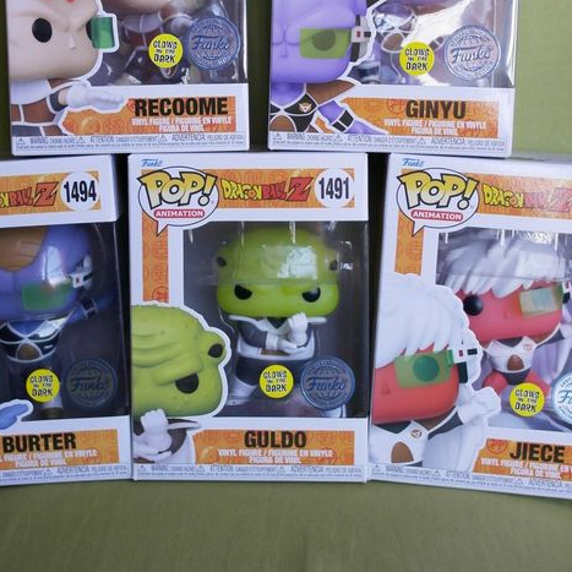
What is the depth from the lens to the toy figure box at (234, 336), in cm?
56.2
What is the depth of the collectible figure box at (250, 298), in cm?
56.2
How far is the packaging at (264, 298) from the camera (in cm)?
56.2
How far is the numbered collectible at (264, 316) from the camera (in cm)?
56.2
